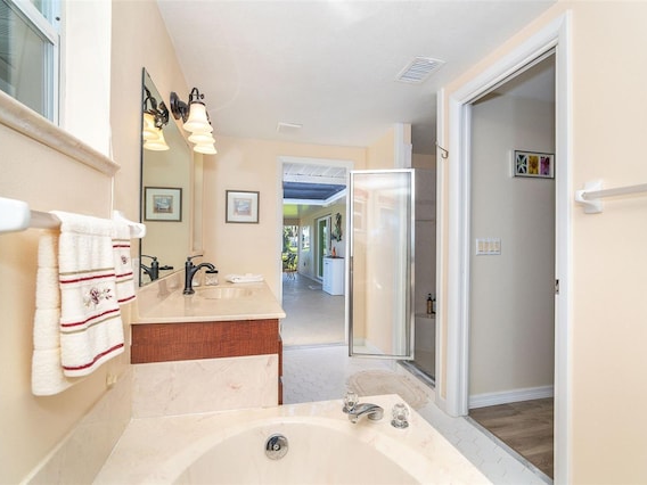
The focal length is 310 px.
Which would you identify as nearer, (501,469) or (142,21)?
(142,21)

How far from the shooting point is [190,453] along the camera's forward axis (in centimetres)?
105

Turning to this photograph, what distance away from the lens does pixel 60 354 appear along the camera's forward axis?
617 millimetres

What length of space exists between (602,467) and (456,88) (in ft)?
7.46

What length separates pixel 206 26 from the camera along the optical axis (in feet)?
5.66

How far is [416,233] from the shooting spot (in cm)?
341

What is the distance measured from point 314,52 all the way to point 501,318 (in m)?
2.34

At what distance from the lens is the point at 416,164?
405cm

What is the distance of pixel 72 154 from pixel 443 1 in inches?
66.9

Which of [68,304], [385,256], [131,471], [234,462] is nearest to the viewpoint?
[68,304]

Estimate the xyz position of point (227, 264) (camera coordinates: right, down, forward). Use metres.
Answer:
(-1.06, 0.25, 3.52)

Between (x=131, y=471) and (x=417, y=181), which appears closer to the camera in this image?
(x=131, y=471)

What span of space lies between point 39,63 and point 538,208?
3019 millimetres

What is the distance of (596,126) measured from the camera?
1338 millimetres

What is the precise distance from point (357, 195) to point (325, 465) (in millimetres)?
2598

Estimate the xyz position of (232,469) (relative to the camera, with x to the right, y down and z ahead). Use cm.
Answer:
(-32, 81, 113)

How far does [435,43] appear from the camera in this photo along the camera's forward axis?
1.85m

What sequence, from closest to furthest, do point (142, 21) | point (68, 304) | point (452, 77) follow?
1. point (68, 304)
2. point (142, 21)
3. point (452, 77)

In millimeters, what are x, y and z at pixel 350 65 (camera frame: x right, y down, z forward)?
(181, -1179, 2090)

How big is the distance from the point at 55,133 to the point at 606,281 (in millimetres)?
1923

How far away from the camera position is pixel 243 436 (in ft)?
3.82

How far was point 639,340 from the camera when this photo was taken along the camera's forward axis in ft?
3.87

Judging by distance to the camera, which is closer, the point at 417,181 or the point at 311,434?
the point at 311,434
